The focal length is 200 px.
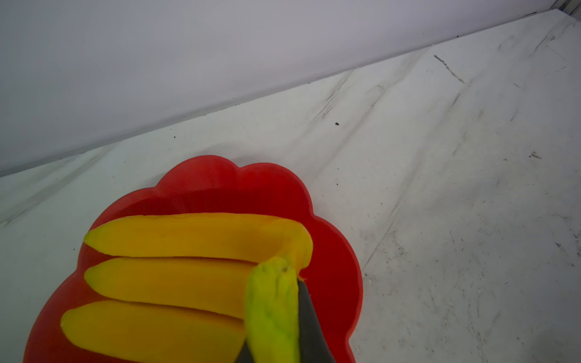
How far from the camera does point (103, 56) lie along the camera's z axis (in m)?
0.248

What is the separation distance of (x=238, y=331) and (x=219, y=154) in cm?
20.4

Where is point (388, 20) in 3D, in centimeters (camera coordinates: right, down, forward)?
(16.4, -23.6, 32.3)

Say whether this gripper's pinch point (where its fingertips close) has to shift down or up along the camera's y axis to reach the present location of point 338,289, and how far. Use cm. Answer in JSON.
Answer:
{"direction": "down", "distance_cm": 3.1}

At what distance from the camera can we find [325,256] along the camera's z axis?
0.583 feet

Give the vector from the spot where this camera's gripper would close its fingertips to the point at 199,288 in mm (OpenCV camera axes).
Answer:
(-60, 21, 49)

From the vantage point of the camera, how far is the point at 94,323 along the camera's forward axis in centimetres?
14.3

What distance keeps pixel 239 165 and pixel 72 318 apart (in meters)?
0.190

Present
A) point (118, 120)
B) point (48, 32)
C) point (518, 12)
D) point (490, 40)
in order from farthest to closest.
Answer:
1. point (518, 12)
2. point (490, 40)
3. point (118, 120)
4. point (48, 32)

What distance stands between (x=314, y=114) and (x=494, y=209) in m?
0.235

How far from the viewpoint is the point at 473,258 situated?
0.203 m

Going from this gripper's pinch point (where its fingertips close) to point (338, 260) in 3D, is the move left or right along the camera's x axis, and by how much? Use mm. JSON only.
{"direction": "right", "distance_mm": 45}

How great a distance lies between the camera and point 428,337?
17.9 cm

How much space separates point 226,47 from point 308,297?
308mm

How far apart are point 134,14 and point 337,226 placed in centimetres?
31.6

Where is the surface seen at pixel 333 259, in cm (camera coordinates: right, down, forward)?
(4.0, 6.4, 17.3)

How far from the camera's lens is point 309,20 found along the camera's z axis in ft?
0.944

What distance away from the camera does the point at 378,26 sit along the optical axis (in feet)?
1.075

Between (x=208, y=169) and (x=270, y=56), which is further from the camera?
(x=270, y=56)

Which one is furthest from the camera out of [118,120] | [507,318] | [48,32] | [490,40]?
[490,40]

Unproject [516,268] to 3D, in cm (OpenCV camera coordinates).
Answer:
(22.4, 8.1, 19.7)

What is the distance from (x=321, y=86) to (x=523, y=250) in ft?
0.982

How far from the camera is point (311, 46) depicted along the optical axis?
319mm

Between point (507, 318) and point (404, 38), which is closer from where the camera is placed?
point (507, 318)

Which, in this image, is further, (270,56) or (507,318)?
(270,56)

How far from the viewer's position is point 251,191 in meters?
0.214

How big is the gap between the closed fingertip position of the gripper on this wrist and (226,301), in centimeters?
6.3
